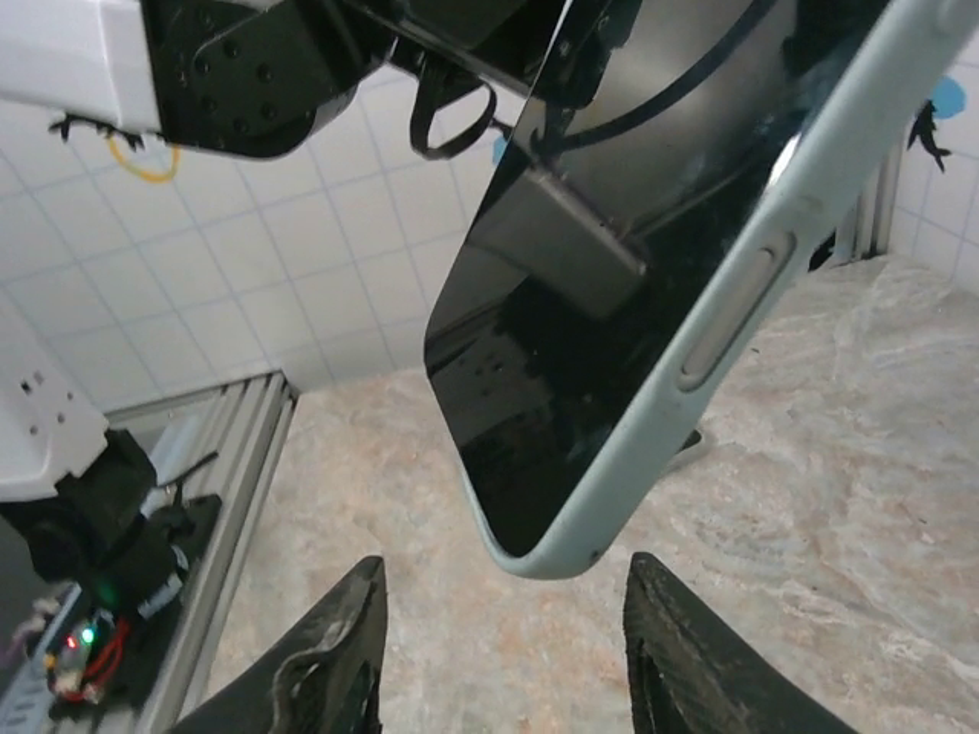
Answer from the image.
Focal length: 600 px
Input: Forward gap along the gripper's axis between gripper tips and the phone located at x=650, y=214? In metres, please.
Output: 0.013 metres.
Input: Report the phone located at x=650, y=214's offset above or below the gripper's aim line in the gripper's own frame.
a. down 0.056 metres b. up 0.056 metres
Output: b. up 0.056 metres
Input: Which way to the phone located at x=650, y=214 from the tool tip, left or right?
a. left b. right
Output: b. right
